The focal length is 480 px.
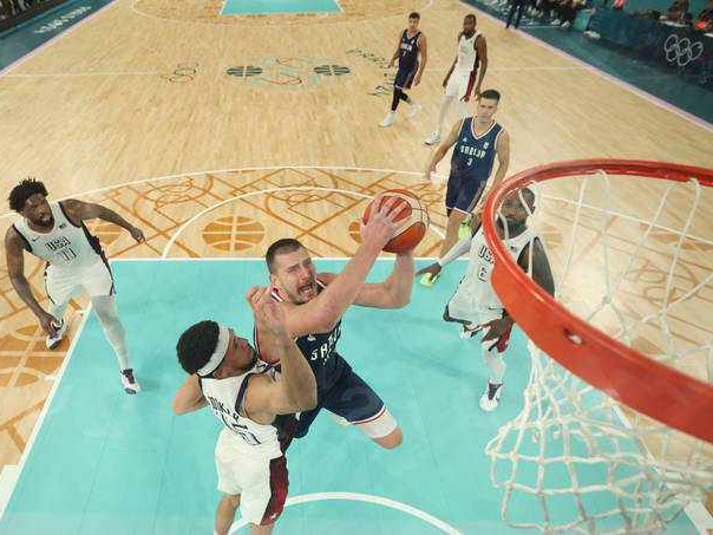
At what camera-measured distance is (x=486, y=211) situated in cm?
213

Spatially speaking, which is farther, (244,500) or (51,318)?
(51,318)

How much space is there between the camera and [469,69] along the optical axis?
7614mm

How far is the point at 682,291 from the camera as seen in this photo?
5.13 metres

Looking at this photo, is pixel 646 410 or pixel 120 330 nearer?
pixel 646 410

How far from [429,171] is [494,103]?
946mm

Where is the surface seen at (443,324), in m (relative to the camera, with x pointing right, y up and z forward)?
(0.83, -0.54, 4.60)

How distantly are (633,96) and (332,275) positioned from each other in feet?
35.9

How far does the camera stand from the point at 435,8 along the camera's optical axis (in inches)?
748

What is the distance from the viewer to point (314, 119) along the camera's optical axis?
9.13 m

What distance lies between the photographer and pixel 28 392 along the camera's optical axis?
3839mm

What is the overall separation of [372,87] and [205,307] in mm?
7743

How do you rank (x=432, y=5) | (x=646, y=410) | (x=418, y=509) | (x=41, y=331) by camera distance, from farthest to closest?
(x=432, y=5) → (x=41, y=331) → (x=418, y=509) → (x=646, y=410)

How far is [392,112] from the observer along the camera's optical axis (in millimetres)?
8753

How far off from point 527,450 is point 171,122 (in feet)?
27.0

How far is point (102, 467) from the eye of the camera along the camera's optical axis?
10.9ft

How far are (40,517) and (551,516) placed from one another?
3285 millimetres

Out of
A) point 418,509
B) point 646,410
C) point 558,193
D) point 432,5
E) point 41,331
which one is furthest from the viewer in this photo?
point 432,5

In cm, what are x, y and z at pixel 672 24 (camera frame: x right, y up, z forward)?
(830, 640, 1260)

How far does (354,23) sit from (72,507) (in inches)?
657

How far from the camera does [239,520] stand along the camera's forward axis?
3049 mm

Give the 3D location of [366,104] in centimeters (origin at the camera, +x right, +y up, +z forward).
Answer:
(21, 337, 988)

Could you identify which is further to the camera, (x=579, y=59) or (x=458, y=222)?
(x=579, y=59)
